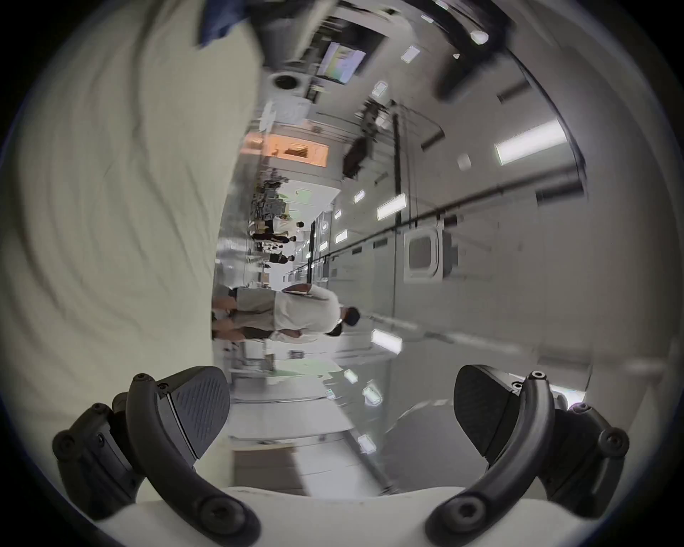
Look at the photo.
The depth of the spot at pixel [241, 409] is 8 feet.
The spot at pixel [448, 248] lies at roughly 10 feet from the camera.
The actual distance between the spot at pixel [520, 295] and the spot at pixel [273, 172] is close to 22 feet.
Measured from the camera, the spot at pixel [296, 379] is 12 feet away.
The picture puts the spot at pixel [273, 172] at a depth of 18 feet.
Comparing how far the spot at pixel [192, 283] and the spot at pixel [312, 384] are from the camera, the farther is the spot at pixel [312, 384].
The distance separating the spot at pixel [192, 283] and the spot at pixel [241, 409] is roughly 10 feet.
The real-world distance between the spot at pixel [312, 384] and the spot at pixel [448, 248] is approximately 11 feet.
